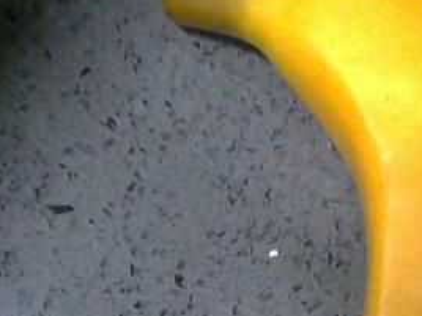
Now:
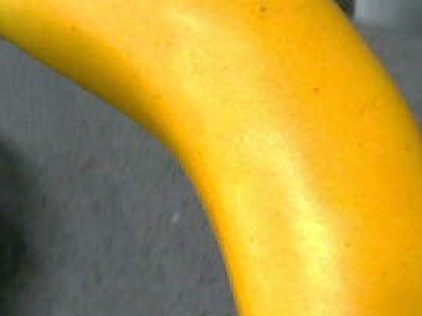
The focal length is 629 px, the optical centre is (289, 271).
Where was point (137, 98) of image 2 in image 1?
moved
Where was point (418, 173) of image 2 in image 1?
moved
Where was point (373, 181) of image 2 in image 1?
moved
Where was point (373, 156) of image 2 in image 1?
moved
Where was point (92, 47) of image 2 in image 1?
moved
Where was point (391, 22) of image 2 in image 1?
out of view
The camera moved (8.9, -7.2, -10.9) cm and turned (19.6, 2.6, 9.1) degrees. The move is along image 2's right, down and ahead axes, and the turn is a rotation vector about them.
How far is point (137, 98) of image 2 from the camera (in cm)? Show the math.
Same point in image 1: it moved, so can't triangulate
Depth ≈ 9.3 cm
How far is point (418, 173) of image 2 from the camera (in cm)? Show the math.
Same point in image 1: it moved, so can't triangulate
Depth ≈ 8.4 cm
